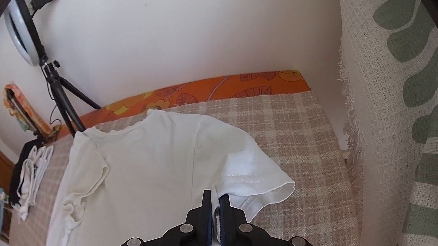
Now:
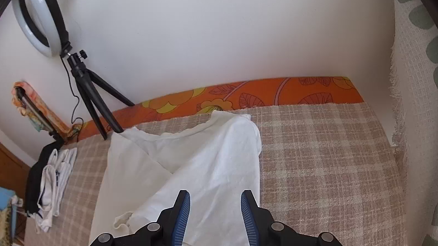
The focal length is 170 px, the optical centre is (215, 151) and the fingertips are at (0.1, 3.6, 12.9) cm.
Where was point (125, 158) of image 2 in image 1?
[82, 152]
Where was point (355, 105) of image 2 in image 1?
[295, 95]
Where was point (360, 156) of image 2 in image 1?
[288, 146]
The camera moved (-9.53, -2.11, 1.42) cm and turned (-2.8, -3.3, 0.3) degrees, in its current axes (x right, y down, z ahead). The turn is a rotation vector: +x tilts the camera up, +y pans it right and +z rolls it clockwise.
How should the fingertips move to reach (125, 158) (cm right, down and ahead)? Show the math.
In image 1: (82, 152)
Lens distortion: too large to triangulate
Estimated depth: about 26.1 cm
Right of the camera: about -15.4 cm
Down from the camera: about 1.2 cm
From the fingertips = (right, down, depth) - fingertips = (-15.4, 1.2, 26.1) - (0.1, 3.6, 12.9) = (-15.5, -2.4, 13.2) cm
Between the fingers? no
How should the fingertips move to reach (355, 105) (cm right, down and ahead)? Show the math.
In image 1: (295, 95)
Lens distortion: too large to triangulate
Estimated depth: about 19.7 cm
Right of the camera: about 22.6 cm
Down from the camera: about -7.4 cm
From the fingertips = (right, down, depth) - fingertips = (22.6, -7.4, 19.7) - (0.1, 3.6, 12.9) = (22.5, -11.0, 6.8) cm
Between the fingers? no
